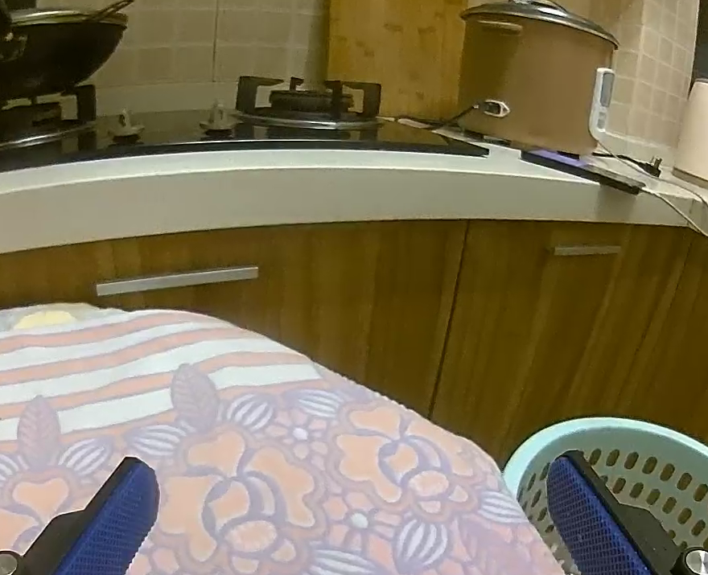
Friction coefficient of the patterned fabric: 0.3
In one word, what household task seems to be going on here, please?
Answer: Laundry
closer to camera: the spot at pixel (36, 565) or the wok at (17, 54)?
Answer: The spot at pixel (36, 565)
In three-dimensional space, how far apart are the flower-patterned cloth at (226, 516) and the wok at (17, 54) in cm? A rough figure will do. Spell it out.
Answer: Fifty-one centimetres
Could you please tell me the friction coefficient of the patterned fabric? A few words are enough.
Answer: 0.3
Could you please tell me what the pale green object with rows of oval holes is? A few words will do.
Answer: A plastic basket
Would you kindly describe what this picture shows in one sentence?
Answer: A flower-patterned, striped cloth is in front of two blue gripper fingers in a kitchen, with a pale green basket to the right and a counter behind holding a gas hob, a dark pan and a large lidded pot.
